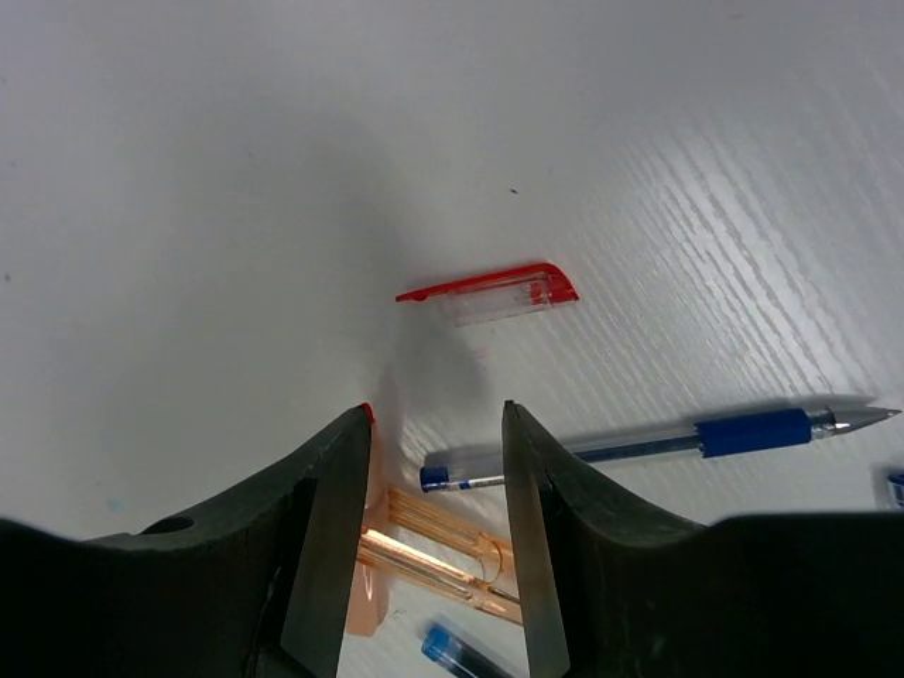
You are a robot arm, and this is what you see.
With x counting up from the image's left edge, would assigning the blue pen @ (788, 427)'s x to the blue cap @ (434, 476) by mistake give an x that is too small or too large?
Too large

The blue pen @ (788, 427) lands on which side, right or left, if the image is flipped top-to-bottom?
Right

